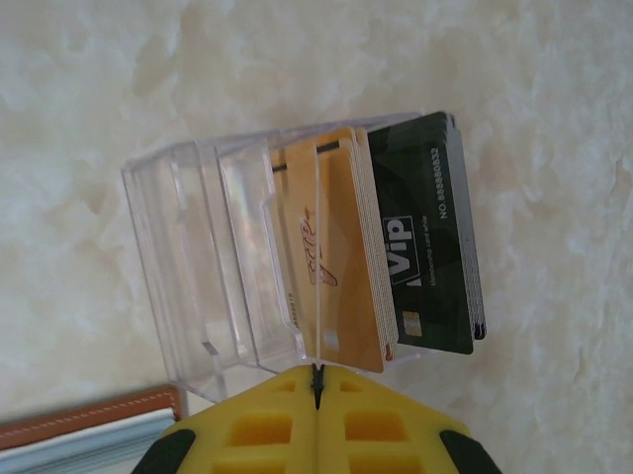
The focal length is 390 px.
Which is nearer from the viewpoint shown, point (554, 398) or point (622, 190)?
point (554, 398)

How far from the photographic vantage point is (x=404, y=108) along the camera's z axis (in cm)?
23.2

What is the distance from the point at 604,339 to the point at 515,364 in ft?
0.343

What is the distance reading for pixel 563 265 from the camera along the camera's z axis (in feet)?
0.965

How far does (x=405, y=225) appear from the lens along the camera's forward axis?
16.3 centimetres

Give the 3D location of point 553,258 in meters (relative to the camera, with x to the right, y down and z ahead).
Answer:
(0.177, 0.013, 0.289)

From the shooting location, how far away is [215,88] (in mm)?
187

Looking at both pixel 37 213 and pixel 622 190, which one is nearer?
pixel 37 213

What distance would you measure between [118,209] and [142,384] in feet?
0.266

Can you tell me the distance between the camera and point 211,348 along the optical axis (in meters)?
0.189

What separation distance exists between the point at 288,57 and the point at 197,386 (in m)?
0.172

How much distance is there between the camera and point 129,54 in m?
0.172

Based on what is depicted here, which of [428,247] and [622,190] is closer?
[428,247]

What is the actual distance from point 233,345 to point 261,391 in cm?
12.2

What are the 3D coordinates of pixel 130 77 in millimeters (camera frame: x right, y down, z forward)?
(-83, -73, 172)

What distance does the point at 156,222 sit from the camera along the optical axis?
0.584 feet

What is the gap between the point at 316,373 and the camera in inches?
3.37
